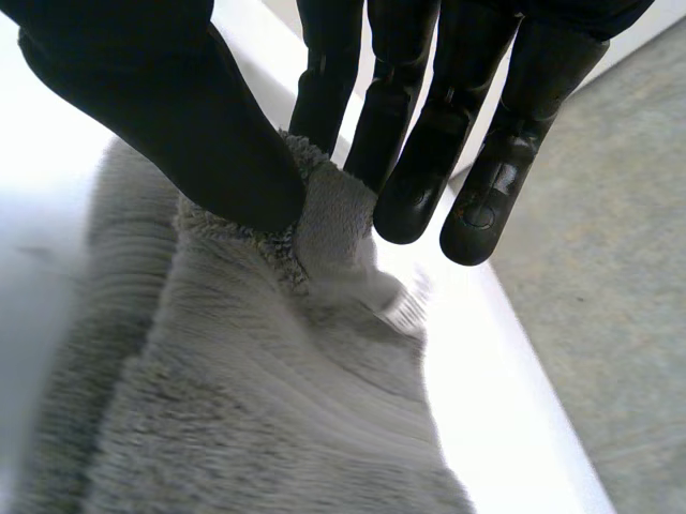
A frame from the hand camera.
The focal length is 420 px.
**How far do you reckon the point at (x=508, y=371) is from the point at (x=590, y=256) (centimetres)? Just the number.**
28.5

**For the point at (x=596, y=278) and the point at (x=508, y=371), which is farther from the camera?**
point at (x=596, y=278)

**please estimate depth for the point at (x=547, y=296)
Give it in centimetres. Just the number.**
69.2

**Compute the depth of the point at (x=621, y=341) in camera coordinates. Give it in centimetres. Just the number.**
60.2

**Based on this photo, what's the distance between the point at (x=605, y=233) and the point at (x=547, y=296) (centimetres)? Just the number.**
13.3

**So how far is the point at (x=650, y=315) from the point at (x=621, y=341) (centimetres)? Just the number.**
5.2

